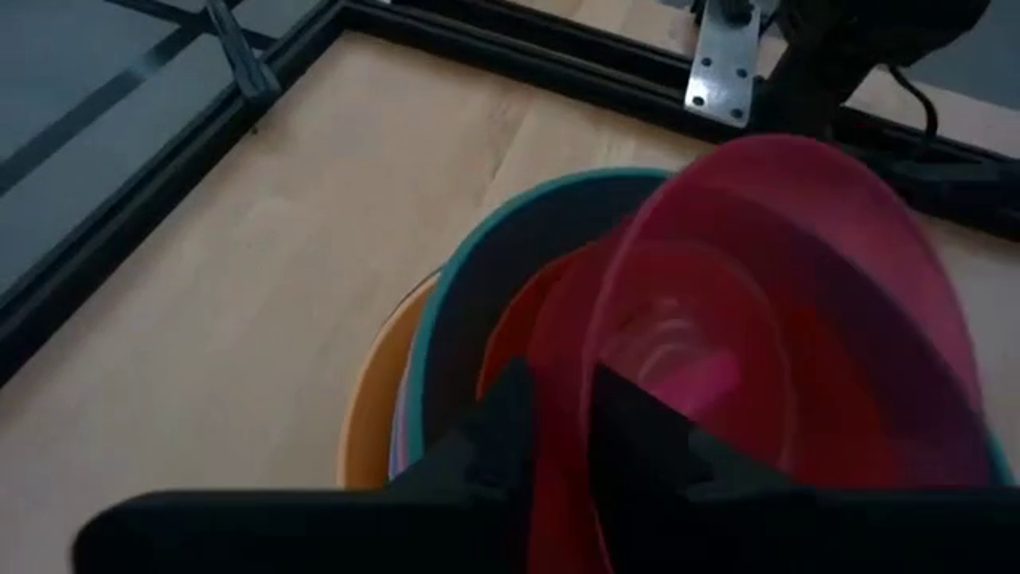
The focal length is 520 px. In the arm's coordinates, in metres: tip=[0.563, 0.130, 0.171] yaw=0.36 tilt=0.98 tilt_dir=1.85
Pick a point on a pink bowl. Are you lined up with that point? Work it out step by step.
Pink bowl: at (765, 321)
Where the gripper would land if it went straight down: (561, 381)
Offset right in the image: about 0.067 m
Offset up in the image: about 0.033 m
Image right, in the arm's axes = (cos(yaw), sin(yaw)) = (cos(0.36), sin(0.36)) = (0.936, 0.352)
Image up, in the arm's axes = (-sin(yaw), cos(yaw)) = (-0.352, 0.936)
Move = offset right * image right + offset up * image up = 0.067 * (0.936, 0.352) + 0.033 * (-0.352, 0.936) = (0.051, 0.054) m
New position = tip + move = (0.563, 0.130) + (0.051, 0.054) = (0.614, 0.184) m
Distance to move = sqrt(0.051^2 + 0.054^2) = 0.074 m
Lined up (within 0.02 m)? 0.074 >= 0.02, so no
